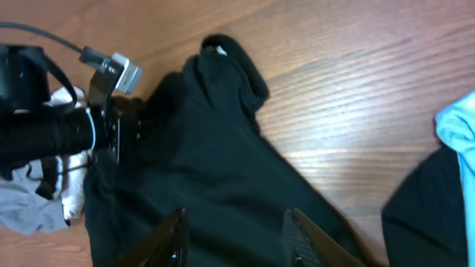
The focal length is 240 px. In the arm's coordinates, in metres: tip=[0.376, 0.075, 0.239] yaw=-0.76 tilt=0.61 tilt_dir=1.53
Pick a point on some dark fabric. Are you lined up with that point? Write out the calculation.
Dark fabric: at (423, 211)
Going straight down, the gripper lands at: (313, 162)
Error right in the image: about 0.117 m
Error up in the image: about -0.048 m
Image right, in the arm's axes = (cos(yaw), sin(yaw)) = (cos(-0.76), sin(-0.76)) = (0.725, -0.689)
Image up, in the arm's axes = (-sin(yaw), cos(yaw)) = (0.689, 0.725)
Move = error right * image right + error up * image up = 0.117 * (0.725, -0.689) + (-0.048) * (0.689, 0.725) = (0.052, -0.115) m
Target = tip + move = (0.376, 0.075) + (0.052, -0.115) = (0.428, -0.040) m
Length of the move = sqrt(0.052^2 + (-0.115)^2) = 0.126 m
Lined up (within 0.02 m)? 0.126 >= 0.02, so no
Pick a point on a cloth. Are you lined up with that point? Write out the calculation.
Cloth: at (456, 118)
Going straight down, the gripper lands at: (313, 162)
Error right in the image: about 0.142 m
Error up in the image: about 0.054 m
Image right, in the arm's axes = (cos(yaw), sin(yaw)) = (cos(-0.76), sin(-0.76)) = (0.725, -0.689)
Image up, in the arm's axes = (-sin(yaw), cos(yaw)) = (0.689, 0.725)
Move = error right * image right + error up * image up = 0.142 * (0.725, -0.689) + 0.054 * (0.689, 0.725) = (0.140, -0.059) m
Target = tip + move = (0.376, 0.075) + (0.140, -0.059) = (0.516, 0.016) m
Length of the move = sqrt(0.140^2 + (-0.059)^2) = 0.152 m
Lined up (within 0.02 m)? 0.152 >= 0.02, so no
